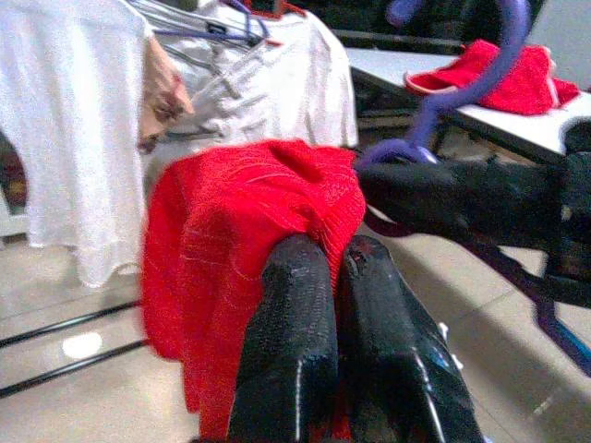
Relative to the camera, the spot at pixel (153,403) sits at a depth of 825 millimeters.
The spot at pixel (78,80) and the spot at pixel (58,203) sit about 270 millimeters from each other.
The camera is separated from the spot at pixel (106,265) by 775 millimeters.
The straight-line distance between the spot at pixel (54,233) and the spot at pixel (153,403) is 425 millimeters.
Of the spot at pixel (78,80) and the spot at pixel (54,233), nearest the camera position is the spot at pixel (78,80).
